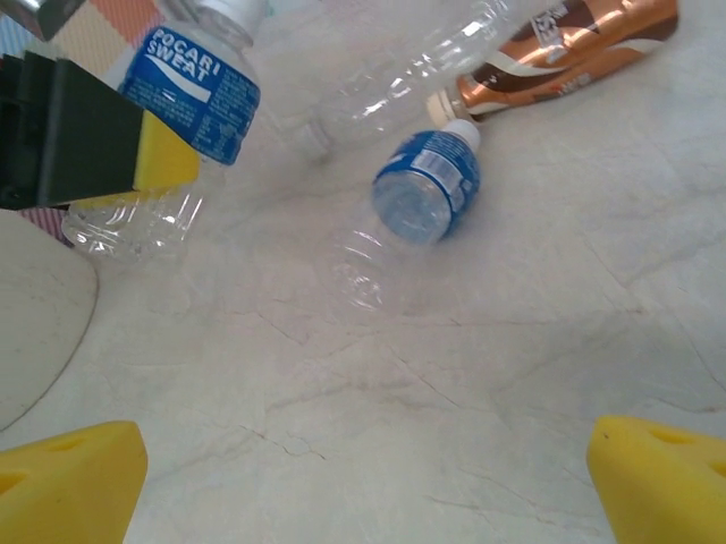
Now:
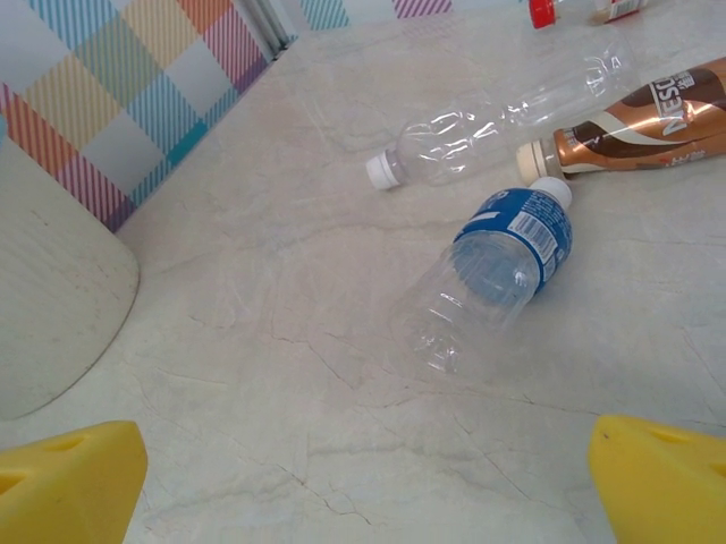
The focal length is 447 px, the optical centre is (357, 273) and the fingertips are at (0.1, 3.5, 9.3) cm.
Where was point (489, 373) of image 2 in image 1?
[419, 305]
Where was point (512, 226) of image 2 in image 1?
[414, 163]
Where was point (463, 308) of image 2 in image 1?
[384, 247]
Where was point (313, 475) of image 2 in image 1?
[271, 427]
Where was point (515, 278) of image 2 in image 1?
[425, 211]
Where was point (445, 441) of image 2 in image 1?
[385, 373]
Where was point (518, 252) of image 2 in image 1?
[424, 186]
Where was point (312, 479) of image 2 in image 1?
[271, 431]
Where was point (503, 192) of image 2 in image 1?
[410, 137]
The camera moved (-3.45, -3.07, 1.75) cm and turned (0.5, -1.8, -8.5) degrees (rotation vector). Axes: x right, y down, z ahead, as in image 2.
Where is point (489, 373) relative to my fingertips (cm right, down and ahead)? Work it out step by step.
In image 1: (419, 305)
Lens distortion: small
Without the rotation = (419, 305) rotated by (-0.5, 1.8, 8.5) degrees = (428, 319)
Shift in x = 428 - 489 = -61 px
Pixels from centre = 428 - 357 = 71 px
Depth = (focal length * move right - pixels from centre * move ahead) / shift = (447 * (-3.45) - 71 * 1.75) / (-61) = (-1542.15 - 124.25) / (-61) = -1666.4 / (-61) = 27.3 cm
Right of the camera = (x - centre x) * depth / focal length = (489 - 357) * 27.3 / 447 = 8.1 cm
Down from the camera = (y - centre y) * depth / focal length = (373 - 273) * 27.3 / 447 = 6.1 cm
From the fingertips = (right, down, depth) - fingertips = (8.1, 6.1, 27.3) - (0.1, 3.5, 9.3) = (8.0, 2.6, 18.0) cm
Would closing now pinch that exact spot? no
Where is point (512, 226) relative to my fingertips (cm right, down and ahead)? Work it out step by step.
In image 1: (414, 163)
Lens distortion: small
Without the rotation = (414, 163) rotated by (-0.5, 1.8, 8.5) degrees = (444, 177)
Shift in x = 444 - 512 = -68 px
Pixels from centre = 444 - 357 = 87 px
Depth = (focal length * move right - pixels from centre * move ahead) / shift = (447 * (-3.45) - 87 * 1.75) / (-68) = (-1542.15 - 152.25) / (-68) = -1694.4 / (-68) = 24.9 cm
Right of the camera = (x - centre x) * depth / focal length = (512 - 357) * 24.9 / 447 = 8.6 cm
Down from the camera = (y - centre y) * depth / focal length = (226 - 273) * 24.9 / 447 = -2.6 cm
From the fingertips = (right, down, depth) - fingertips = (8.6, -2.6, 24.9) - (0.1, 3.5, 9.3) = (8.5, -6.1, 15.6) cm
Would closing now pinch that exact spot? no
